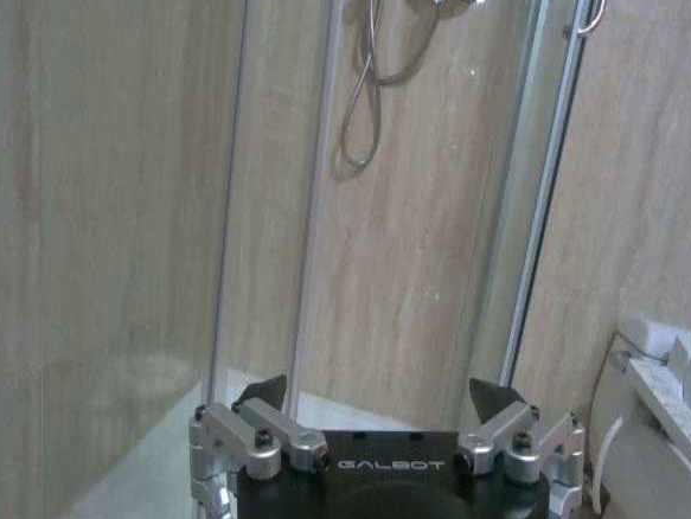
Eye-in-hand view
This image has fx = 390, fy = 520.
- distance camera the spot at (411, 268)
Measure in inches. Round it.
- ~48 inches
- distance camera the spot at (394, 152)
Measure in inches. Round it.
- ~47 inches
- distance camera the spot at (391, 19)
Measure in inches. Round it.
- ~45 inches
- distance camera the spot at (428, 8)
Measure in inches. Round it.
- ~44 inches
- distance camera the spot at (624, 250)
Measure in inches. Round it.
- ~45 inches
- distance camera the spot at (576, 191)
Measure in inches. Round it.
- ~45 inches
